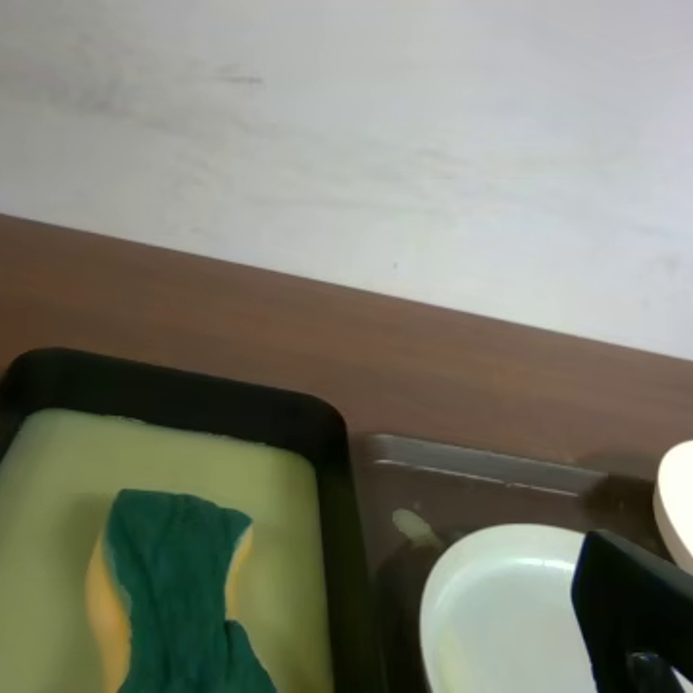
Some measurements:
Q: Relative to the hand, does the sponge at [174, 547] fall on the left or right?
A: Left, judging by the image.
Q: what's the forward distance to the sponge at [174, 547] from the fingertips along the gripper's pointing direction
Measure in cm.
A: 13.2 cm in the pointing direction.
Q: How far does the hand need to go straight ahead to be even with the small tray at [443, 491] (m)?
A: Something like 0.240 m.
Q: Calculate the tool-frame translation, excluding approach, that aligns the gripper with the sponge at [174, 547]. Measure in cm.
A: You'd move 4.1 cm left and 12.3 cm down.
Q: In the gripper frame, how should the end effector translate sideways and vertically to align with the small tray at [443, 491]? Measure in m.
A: You'd move 0.108 m right and 0.180 m down.
